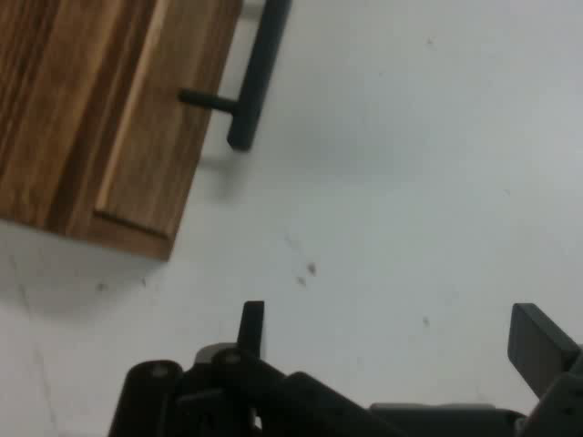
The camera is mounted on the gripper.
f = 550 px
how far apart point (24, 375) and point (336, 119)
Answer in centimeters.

31.0 centimeters

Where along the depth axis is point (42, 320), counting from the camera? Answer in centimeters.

43.1 centimeters

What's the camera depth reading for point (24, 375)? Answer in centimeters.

42.5 centimeters

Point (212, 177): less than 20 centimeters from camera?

no

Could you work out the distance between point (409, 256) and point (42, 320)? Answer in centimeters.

28.5 centimeters

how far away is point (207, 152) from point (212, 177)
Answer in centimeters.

2.1 centimeters

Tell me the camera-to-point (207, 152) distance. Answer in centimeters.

43.4 centimeters

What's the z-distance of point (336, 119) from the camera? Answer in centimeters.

42.3 centimeters

